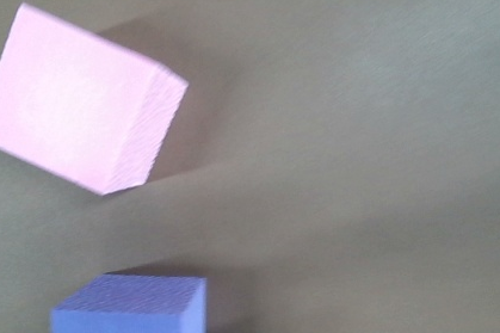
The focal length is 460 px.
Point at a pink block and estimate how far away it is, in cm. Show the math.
Location: (79, 104)
Edge pixels: (48, 171), (106, 41)
Size in pixels = √((106 − 48)² + (171 − 41)²) = 142 px
True size ≈ 5.9 cm
Distance = focal length × true size / size in pixels = 460 × 5.9 / 142 = 19.1 cm
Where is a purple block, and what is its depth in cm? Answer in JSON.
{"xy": [137, 327], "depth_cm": 20.4}
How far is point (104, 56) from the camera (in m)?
0.186
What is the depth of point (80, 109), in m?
0.190
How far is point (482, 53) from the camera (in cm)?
23.7
